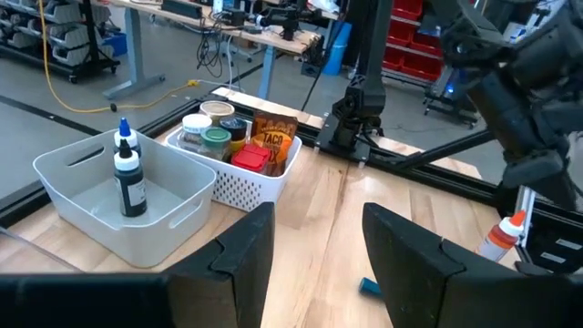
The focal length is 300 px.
Please determine whether the grey bin near x=108, y=197 is closer to the camera than the spot at pixel x=492, y=202. (yes/no)
Yes
Say how far the grey bin near x=108, y=197 is from the spot at pixel x=25, y=27. No need to be exact. Reply in plain English.
The real-world distance between the grey bin near x=108, y=197 and the spot at pixel x=25, y=27 is approximately 2.9 metres.
What's the depth to the spot at pixel x=43, y=61? No need to be exact. Reply in plain English.
From the look of it, the spot at pixel x=43, y=61 is 2.4 metres from the camera.
Which is the more distant of the spot at pixel x=281, y=128 and the spot at pixel x=130, y=16? Reply in plain English.
In this photo, of the spot at pixel x=281, y=128 and the spot at pixel x=130, y=16, the more distant one is the spot at pixel x=130, y=16.
i need the depth for the spot at pixel x=25, y=27
No need to be exact. Reply in plain English.
The distance between the lens and the spot at pixel x=25, y=27 is 2.4 metres.
Report the depth value at the spot at pixel x=225, y=158. No need to be exact. Reply in plain English.
The spot at pixel x=225, y=158 is at a depth of 0.5 metres.
Kindly provide the distance between the spot at pixel x=43, y=61 and the spot at pixel x=281, y=128. No need to be exact. Reply in plain English.
Going straight from the spot at pixel x=43, y=61 to the spot at pixel x=281, y=128 covers 2.9 metres.
